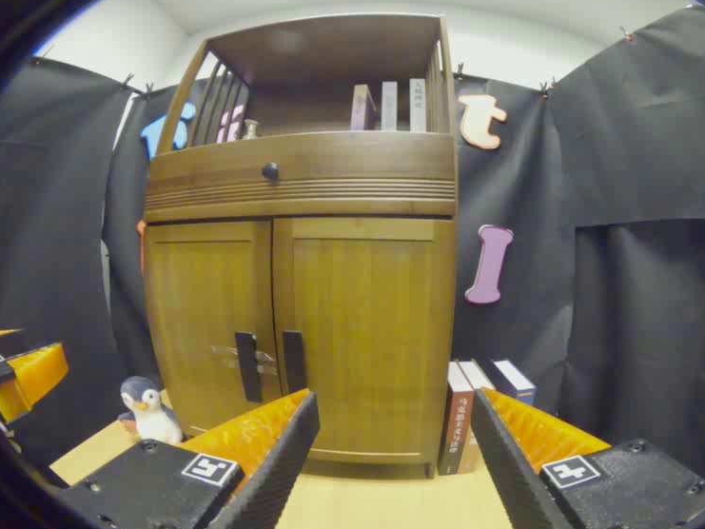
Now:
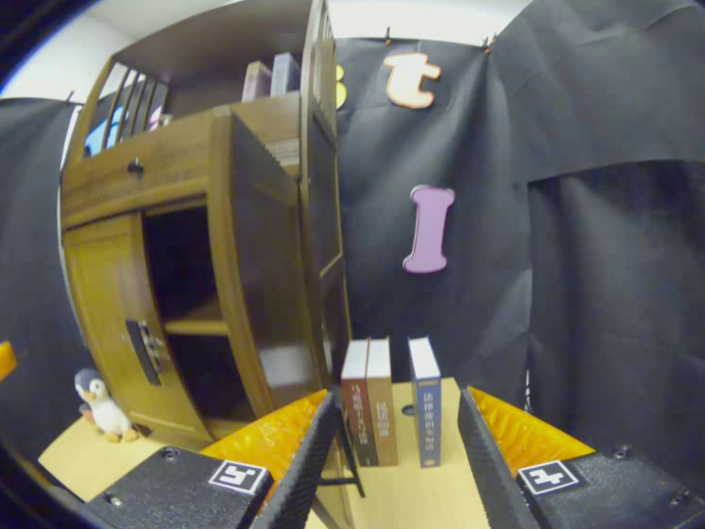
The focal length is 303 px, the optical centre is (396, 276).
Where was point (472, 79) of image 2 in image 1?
[532, 124]
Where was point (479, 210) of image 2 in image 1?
[530, 250]
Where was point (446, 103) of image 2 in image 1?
[510, 146]
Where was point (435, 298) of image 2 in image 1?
[486, 326]
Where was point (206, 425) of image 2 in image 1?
hidden
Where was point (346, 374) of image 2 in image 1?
[456, 389]
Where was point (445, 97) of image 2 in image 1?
[510, 140]
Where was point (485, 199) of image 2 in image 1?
[536, 239]
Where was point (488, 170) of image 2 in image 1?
[542, 213]
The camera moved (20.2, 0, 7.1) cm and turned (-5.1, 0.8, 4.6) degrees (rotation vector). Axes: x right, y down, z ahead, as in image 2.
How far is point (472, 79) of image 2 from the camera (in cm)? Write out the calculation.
Same point in image 1: (532, 124)
Lens distortion: too large to triangulate
Depth by eye ≈ 87.3 cm
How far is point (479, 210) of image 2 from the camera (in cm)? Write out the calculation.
Same point in image 1: (530, 250)
Lens distortion: too large to triangulate
Depth by eye ≈ 96.7 cm
